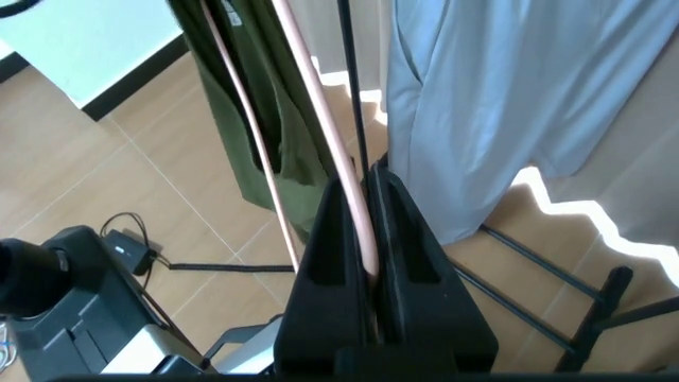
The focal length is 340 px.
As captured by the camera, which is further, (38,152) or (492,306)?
(38,152)

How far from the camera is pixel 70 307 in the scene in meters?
0.43

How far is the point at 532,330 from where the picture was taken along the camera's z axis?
2.998 ft

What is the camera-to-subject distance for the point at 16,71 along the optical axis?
210.5cm

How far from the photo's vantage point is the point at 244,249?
124.5cm

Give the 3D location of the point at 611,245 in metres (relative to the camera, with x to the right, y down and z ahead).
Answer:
(0.762, 0.151, 0.951)

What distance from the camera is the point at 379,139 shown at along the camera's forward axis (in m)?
1.17

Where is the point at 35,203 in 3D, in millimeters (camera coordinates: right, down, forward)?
(-1414, 56, 1601)

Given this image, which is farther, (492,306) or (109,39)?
(109,39)

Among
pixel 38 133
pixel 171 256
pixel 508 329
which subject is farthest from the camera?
pixel 38 133

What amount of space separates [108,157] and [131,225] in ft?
1.43

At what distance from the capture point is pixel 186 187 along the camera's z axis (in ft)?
4.73

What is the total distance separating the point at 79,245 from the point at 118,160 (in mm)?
1328

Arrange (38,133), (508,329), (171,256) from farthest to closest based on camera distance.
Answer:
(38,133), (171,256), (508,329)

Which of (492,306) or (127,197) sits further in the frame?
(127,197)

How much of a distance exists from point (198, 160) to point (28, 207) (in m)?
0.88

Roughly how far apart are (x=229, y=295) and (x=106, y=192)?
827 millimetres

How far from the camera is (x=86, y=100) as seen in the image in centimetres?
176.2

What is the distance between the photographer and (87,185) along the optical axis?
1.58 m

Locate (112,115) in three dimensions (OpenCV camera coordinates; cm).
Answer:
(-114.2, -38.8, 174.6)

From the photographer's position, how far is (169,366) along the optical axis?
39.0 centimetres

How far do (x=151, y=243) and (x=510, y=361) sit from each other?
4.240 ft

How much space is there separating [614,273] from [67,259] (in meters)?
1.20
